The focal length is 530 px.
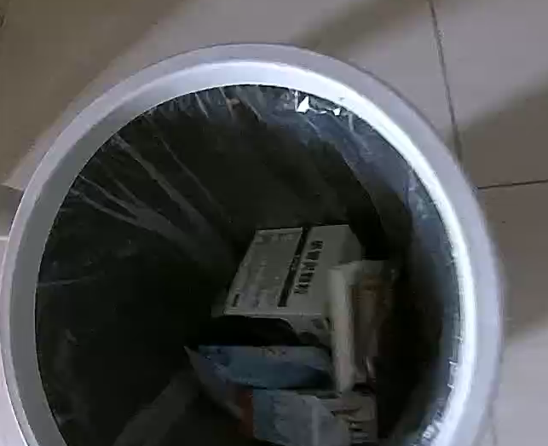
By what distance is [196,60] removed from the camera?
0.23 m

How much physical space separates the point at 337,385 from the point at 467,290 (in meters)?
0.13

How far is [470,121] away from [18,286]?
1.261 ft

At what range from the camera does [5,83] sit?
0.66 metres

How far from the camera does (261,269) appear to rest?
1.143 ft

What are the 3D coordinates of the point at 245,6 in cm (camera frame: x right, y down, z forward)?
(-4.1, -23.8, 54.4)

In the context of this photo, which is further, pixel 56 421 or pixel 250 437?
pixel 250 437

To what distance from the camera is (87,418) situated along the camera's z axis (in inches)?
10.51

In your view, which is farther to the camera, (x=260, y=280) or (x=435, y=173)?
(x=260, y=280)

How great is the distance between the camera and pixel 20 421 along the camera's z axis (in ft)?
0.78

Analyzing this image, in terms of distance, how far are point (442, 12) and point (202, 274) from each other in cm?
34.1

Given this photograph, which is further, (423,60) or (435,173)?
(423,60)

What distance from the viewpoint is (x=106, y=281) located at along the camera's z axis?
30.3 cm

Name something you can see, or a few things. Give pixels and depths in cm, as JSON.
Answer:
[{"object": "white box", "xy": [285, 272], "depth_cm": 33.9}]

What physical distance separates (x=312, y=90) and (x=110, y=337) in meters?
0.18

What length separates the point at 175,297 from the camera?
348 millimetres

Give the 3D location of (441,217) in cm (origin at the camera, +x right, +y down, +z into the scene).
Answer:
(6.4, -0.3, 19.6)

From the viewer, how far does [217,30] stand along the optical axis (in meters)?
0.55
